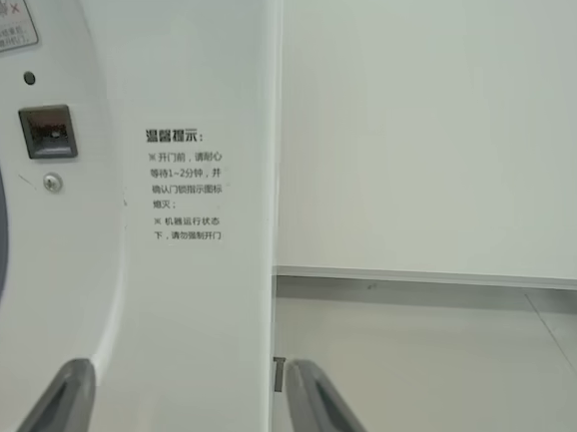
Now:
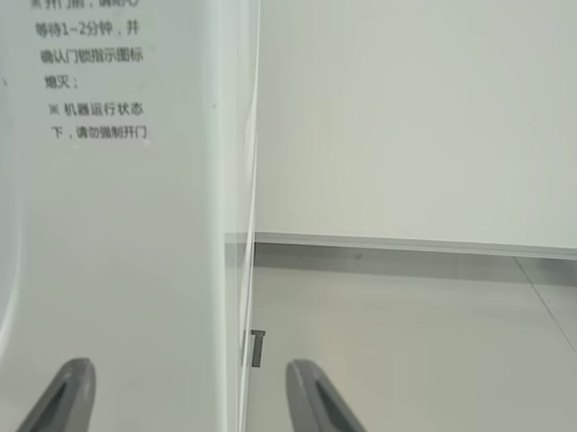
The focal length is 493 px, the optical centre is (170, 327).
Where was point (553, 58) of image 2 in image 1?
[548, 108]
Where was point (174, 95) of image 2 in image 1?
[241, 213]
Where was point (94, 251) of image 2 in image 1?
[175, 312]
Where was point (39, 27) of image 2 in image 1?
[153, 171]
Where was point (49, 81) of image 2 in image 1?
[156, 203]
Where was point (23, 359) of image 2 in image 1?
[111, 390]
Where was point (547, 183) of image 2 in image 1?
[547, 219]
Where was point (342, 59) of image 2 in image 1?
[354, 111]
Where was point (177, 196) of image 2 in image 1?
[239, 276]
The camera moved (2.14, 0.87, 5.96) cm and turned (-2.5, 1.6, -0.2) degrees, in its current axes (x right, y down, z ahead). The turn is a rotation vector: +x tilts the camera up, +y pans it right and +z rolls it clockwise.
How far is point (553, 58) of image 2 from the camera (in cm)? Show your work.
Match in image 1: (548, 108)
Lens distortion: too large to triangulate
Estimated depth ~ 56.2 cm
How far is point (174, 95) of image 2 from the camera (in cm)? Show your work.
Match in image 1: (241, 213)
Lens distortion: small
Without the rotation = (241, 213) rotated by (2.5, -1.6, 0.2) degrees = (228, 191)
Parallax in y = 191 - 95 = 96 px
Pixels from centre = 191 - 327 = -136 px
Depth = (focal length * move down - pixels from centre * move ahead) / parallax = (493 * 0.87 - (-136) * 5.96) / 96 = (428.91 - (-810.56)) / 96 = 1239.47 / 96 = 12.9 cm
